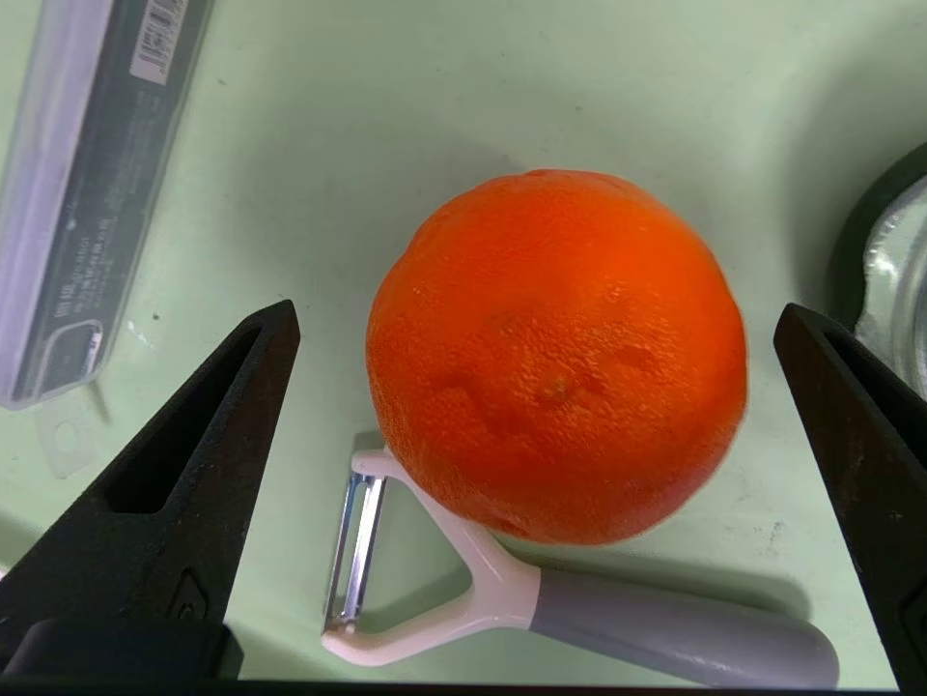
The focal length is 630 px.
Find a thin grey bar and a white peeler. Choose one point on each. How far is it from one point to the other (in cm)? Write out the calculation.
Thin grey bar: at (66, 194), depth ~ 13.2 cm
White peeler: at (475, 600), depth ~ 17.4 cm
Offset across the image ~ 13.4 cm
Depth offset = 17.4 - 13.2 = 4.2 cm
Distance = sqrt(offset across the image**2 + depth offset**2) = sqrt(13.4**2 + 4.2**2) = 14.0 cm
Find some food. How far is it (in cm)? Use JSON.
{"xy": [553, 352], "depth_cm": 9.3}
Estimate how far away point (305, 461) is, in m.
0.179
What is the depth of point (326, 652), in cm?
19.4
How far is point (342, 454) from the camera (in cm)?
17.8
